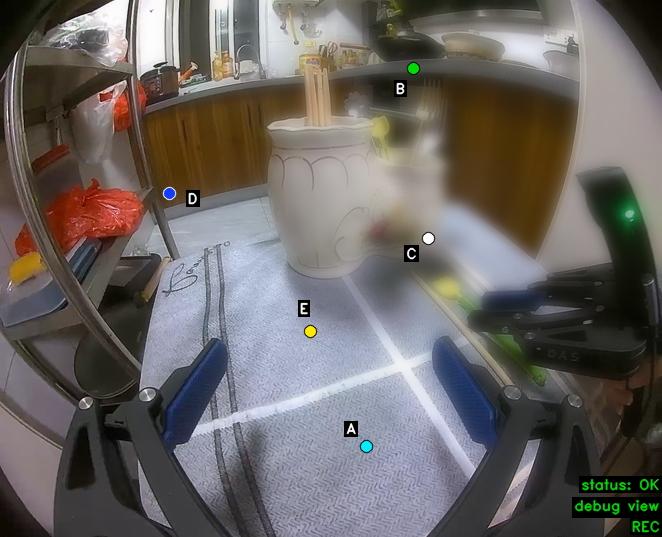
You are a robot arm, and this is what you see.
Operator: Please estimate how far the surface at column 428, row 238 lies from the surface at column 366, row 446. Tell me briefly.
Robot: Somewhere around 19.3 cm.
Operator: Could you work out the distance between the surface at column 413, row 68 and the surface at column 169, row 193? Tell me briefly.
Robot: roughly 151.2 cm
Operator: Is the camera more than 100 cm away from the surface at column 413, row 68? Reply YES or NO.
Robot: NO
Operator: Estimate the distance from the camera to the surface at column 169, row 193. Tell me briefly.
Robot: Its depth is about 135.9 cm.
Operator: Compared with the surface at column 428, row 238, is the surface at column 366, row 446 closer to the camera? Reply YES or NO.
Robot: YES
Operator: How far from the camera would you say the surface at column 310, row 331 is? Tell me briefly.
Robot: It's about 18.9 cm away.
